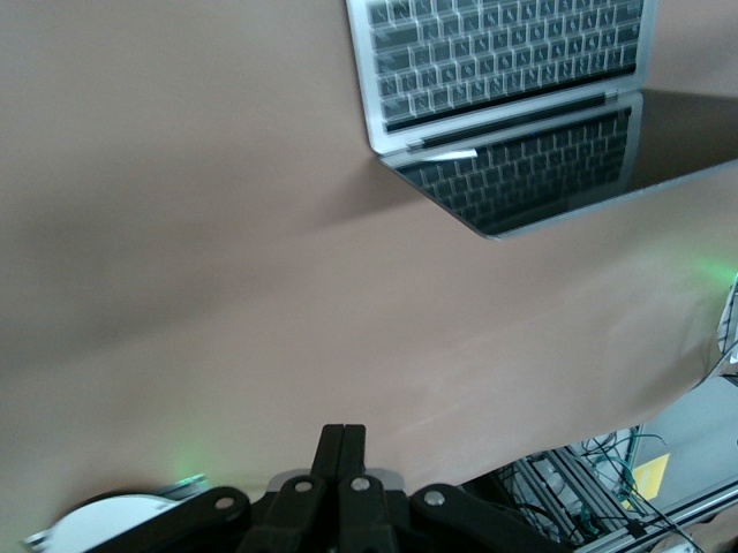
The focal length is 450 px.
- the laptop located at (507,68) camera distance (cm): 41
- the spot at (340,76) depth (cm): 37
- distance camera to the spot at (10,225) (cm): 35
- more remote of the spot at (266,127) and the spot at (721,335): spot at (721,335)
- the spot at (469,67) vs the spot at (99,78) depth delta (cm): 8
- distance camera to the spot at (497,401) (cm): 65
